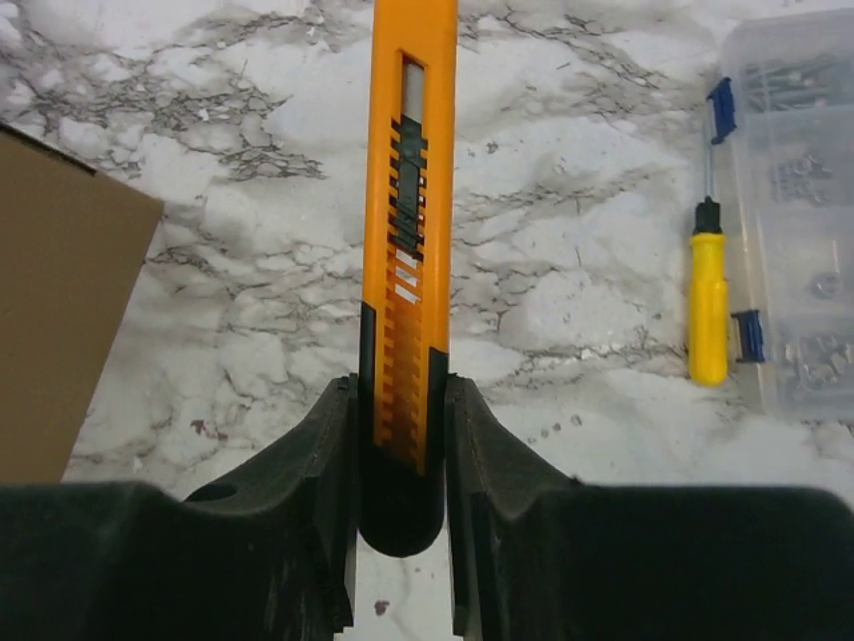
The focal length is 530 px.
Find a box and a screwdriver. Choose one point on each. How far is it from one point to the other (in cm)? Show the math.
Box: pixel (75, 227), depth ≈ 26.8 cm
Screwdriver: pixel (707, 294), depth ≈ 27.9 cm
Gap across the image ≈ 33.5 cm
Depth gap = 27.9 - 26.8 = 1.1 cm
Total distance = sqrt(gap across the image^2 + depth gap^2) = sqrt(33.5^2 + 1.1^2) = 33.5 cm
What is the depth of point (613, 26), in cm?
31.1
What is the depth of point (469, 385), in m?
0.134
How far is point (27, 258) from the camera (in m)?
0.246
